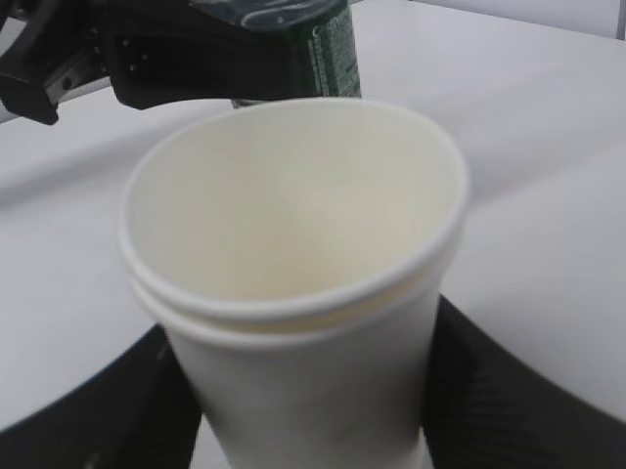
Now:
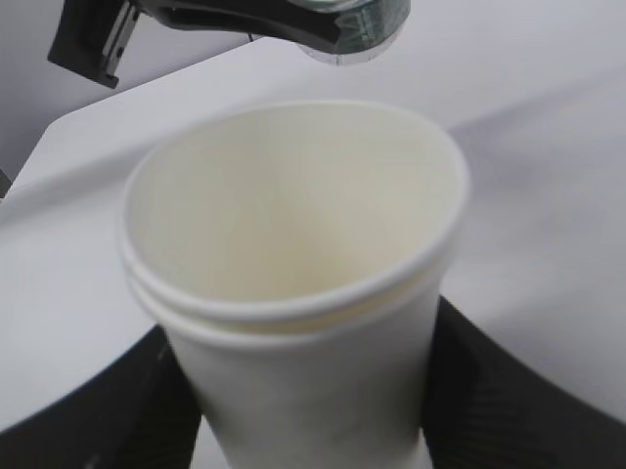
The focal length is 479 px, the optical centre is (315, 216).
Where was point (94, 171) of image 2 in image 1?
[17, 183]
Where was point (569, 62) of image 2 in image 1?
[488, 79]
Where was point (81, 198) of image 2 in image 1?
[3, 210]
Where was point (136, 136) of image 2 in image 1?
[65, 148]
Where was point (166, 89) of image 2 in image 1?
[98, 103]
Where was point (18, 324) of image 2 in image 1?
out of view
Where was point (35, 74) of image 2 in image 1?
out of view
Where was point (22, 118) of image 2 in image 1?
out of view
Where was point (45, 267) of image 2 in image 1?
out of view
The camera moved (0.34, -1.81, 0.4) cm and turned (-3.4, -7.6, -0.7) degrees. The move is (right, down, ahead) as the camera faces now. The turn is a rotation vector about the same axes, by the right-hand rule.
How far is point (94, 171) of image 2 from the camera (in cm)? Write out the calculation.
In image 1: (17, 183)
Lens distortion: small
Corrected for the turn = (17, 183) rotated by (3.4, 7.6, 0.7) degrees = (98, 154)
Parallax in y = 154 - 171 = -17 px
Pixels from centre = 154 - 216 = -62 px
Depth = (focal length * move down - pixels from centre * move ahead) / parallax = (479 * (-1.81) - (-62) * 0.4) / (-17) = (-866.99 - (-24.8)) / (-17) = -842.19 / (-17) = 49.5 cm
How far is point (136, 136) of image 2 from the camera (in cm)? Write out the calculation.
In image 1: (65, 148)
Lens distortion: small
Corrected for the turn = (65, 148) rotated by (3.4, 7.6, 0.7) degrees = (140, 121)
Parallax in y = 121 - 136 = -15 px
Pixels from centre = 121 - 216 = -95 px
Depth = (focal length * move down - pixels from centre * move ahead) / parallax = (479 * (-1.81) - (-95) * 0.4) / (-15) = (-866.99 - (-38)) / (-15) = -828.99 / (-15) = 55.3 cm
